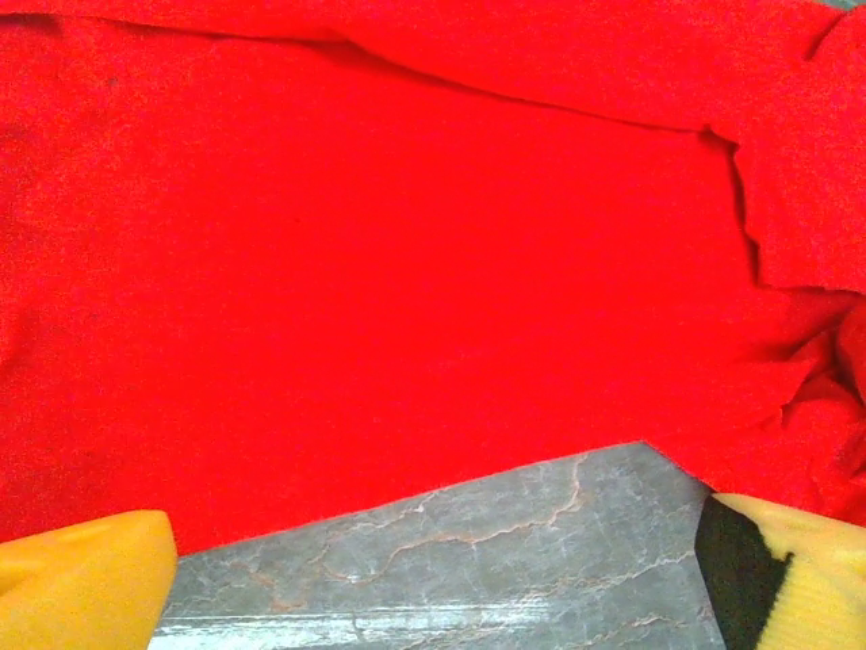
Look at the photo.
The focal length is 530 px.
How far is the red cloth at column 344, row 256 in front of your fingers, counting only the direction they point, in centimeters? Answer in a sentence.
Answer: Moving straight along its axis, the tool tip reaches the level of the red cloth at column 344, row 256 after 15.2 cm.
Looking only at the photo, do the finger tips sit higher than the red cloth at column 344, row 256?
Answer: No.
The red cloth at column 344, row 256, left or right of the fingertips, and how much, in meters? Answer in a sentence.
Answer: The lateral move that lines the hand up with the red cloth at column 344, row 256 is 0.039 m to the left.
